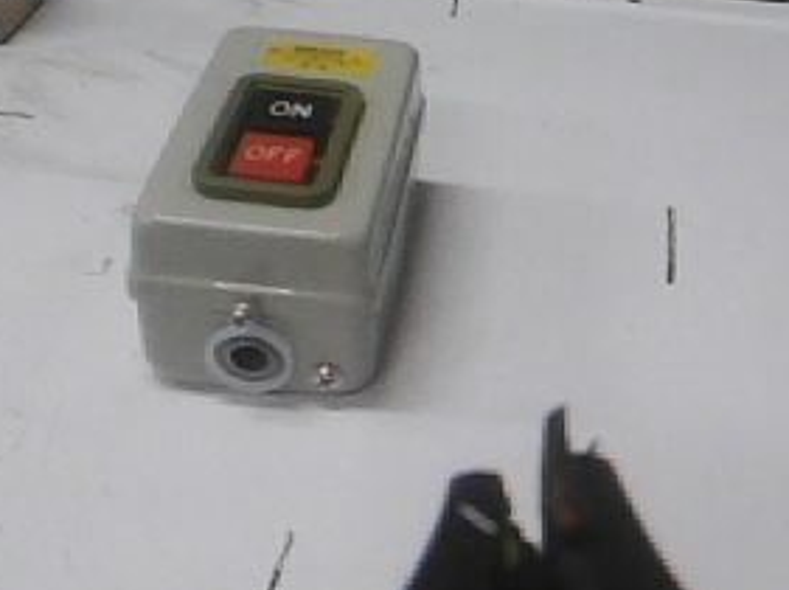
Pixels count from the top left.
Q: What width must the gripper clear to close on the grey switch box seen at (279, 186)?
A: 6.7 centimetres
Q: What's the camera's distance to the grey switch box seen at (279, 186)?
A: 31.6 centimetres
